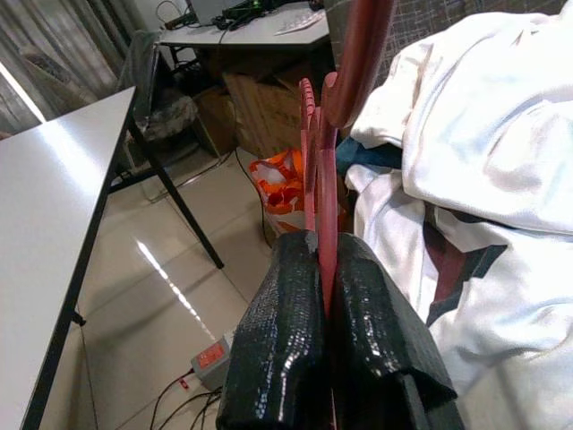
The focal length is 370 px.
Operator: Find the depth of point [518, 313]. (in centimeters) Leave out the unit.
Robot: 17.4
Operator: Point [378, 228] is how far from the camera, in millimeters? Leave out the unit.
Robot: 264
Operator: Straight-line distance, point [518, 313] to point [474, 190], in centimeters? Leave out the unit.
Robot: 7.7
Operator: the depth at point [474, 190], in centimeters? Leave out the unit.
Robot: 21.9
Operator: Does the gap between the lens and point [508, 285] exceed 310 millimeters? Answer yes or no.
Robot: No
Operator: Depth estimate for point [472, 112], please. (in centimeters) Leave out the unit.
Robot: 24.1
